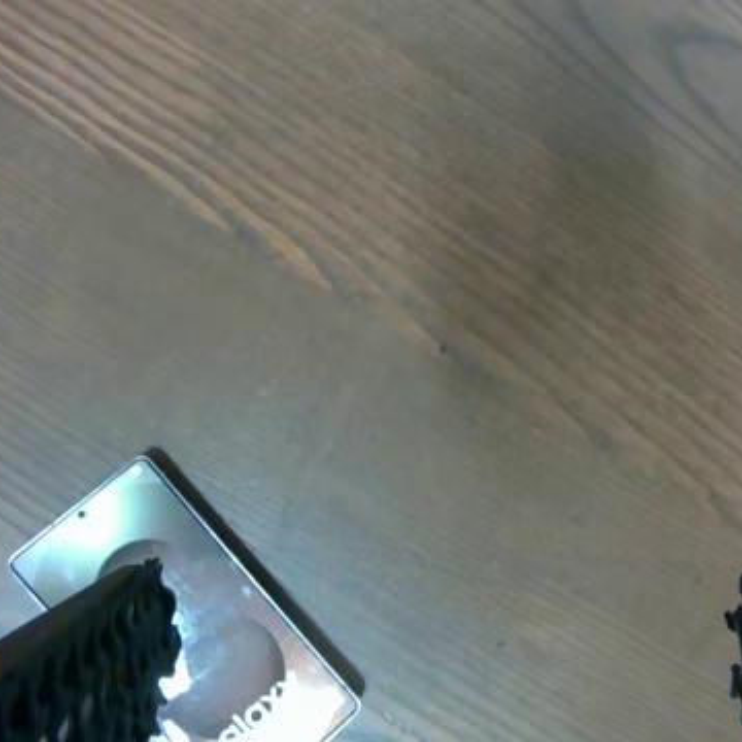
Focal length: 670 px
What is the distance between the camera and the phone near (254,689) (cm)?
Answer:
31.7 centimetres.
How big is the sideways gap from the hand to the phone near (254,689), and which way (cm)?
Answer:
Left 10.2 centimetres.
For the hand to aim right at the phone near (254,689), up or down according to its camera?
Answer:
Down.
